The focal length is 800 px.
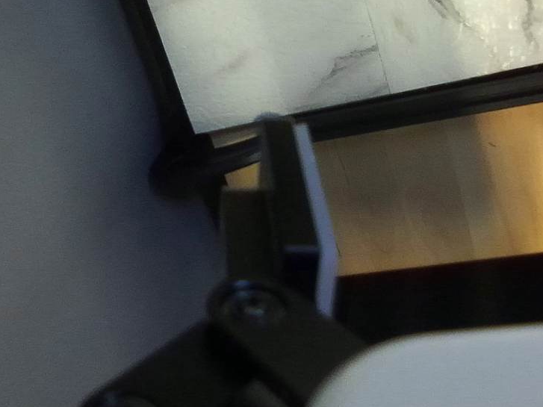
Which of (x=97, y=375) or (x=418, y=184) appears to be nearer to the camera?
(x=97, y=375)

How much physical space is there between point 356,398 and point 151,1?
1.804 ft

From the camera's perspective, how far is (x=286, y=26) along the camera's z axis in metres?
0.582

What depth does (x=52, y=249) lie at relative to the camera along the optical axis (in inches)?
19.35

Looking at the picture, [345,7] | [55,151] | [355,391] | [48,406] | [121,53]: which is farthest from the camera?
[121,53]

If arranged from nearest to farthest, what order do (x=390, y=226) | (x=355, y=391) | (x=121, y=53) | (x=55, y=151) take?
(x=355, y=391)
(x=55, y=151)
(x=121, y=53)
(x=390, y=226)

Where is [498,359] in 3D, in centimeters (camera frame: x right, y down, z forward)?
(2.1, 1.4, 7.8)

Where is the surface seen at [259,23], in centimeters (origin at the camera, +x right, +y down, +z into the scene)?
(-0.9, -13.2, 58.5)

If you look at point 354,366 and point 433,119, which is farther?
point 433,119

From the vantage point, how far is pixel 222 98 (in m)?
0.623

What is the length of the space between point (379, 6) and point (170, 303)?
27.5 cm

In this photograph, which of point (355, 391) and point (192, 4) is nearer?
point (355, 391)

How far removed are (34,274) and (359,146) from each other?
279mm

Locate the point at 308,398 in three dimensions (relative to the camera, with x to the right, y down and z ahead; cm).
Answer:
(0.4, 2.1, 8.9)

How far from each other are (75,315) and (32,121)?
0.125 metres

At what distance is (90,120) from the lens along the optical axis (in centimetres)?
55.5

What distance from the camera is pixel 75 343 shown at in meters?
0.503

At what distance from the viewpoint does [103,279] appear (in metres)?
0.544

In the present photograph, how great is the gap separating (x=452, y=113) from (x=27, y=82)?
29.5cm

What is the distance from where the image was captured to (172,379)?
3.89 inches

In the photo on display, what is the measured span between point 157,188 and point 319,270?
541mm

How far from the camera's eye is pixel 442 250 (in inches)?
26.49

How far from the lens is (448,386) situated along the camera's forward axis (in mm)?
75
